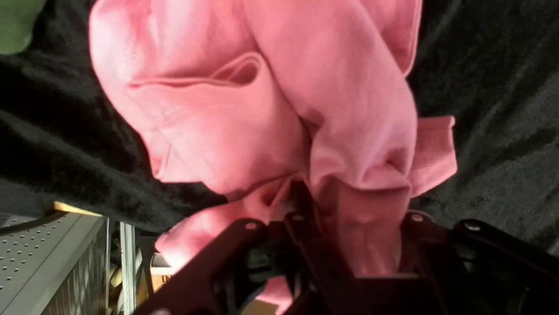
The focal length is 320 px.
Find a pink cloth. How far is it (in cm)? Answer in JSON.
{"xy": [255, 85], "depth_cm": 12.1}
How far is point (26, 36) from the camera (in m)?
0.136
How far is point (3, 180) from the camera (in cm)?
15.9
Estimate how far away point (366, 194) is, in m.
0.126
